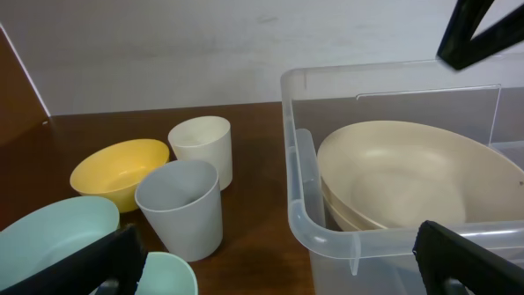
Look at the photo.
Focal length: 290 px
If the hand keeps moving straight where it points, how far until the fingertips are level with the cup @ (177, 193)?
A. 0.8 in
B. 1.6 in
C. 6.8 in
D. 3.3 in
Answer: C
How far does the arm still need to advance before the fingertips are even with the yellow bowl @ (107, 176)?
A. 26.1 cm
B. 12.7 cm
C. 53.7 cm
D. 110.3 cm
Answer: A
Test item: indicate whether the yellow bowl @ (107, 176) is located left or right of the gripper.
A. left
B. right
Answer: A
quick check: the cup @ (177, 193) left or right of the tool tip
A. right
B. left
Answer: B
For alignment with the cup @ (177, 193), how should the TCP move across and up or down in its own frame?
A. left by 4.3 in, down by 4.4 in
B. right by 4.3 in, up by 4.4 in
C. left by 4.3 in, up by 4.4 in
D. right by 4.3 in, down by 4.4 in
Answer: A
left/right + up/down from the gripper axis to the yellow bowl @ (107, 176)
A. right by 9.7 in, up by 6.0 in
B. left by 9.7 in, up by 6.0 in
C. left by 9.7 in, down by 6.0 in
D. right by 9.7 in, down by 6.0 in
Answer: C
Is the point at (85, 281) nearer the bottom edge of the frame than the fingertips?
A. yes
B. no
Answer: A
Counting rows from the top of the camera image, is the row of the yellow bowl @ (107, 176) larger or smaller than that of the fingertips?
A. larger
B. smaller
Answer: B
